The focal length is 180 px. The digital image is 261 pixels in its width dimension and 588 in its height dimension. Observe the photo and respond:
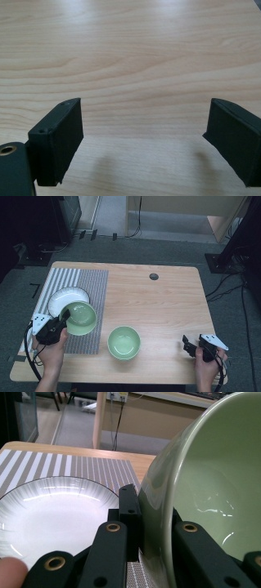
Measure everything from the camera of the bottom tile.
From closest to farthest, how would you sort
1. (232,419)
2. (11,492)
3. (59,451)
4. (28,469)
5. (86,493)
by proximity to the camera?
(232,419)
(11,492)
(86,493)
(28,469)
(59,451)

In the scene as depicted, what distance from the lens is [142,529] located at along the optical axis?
86 millimetres

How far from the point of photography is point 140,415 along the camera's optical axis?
1.574 m

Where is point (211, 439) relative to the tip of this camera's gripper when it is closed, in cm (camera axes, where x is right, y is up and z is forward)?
(5.6, 4.6, 2.2)

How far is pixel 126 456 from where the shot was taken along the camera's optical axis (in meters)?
0.504

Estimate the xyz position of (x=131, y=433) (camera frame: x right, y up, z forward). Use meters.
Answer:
(0.009, 0.530, 1.657)

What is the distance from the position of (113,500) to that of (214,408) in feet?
0.749

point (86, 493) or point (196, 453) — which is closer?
point (196, 453)

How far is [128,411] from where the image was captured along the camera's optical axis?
1529 mm

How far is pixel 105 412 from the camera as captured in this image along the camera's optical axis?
1.523 metres

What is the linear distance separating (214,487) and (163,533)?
12.1cm

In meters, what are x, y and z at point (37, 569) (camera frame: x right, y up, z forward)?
(-0.030, -0.025, 0.055)

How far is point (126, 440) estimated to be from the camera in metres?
2.359

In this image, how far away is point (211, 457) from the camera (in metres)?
0.159

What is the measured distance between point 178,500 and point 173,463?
0.285ft

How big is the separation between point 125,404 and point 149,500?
62.58 inches

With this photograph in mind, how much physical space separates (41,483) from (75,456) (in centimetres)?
16.6

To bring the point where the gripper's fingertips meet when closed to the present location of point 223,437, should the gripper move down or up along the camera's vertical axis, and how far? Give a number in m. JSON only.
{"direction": "up", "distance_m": 0.048}

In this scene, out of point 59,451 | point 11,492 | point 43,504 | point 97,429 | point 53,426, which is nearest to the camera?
point 11,492

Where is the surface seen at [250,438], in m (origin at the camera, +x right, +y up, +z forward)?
(0.091, 0.040, 0.137)

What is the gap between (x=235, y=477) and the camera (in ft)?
0.547

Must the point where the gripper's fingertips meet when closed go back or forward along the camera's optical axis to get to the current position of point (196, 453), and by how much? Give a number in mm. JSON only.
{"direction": "forward", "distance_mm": 35}

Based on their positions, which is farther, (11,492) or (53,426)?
(53,426)

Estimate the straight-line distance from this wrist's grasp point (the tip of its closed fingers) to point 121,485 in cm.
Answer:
27.0

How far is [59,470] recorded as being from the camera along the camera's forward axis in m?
0.375

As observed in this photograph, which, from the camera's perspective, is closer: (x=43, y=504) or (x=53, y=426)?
(x=43, y=504)

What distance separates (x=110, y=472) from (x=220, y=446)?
293 millimetres
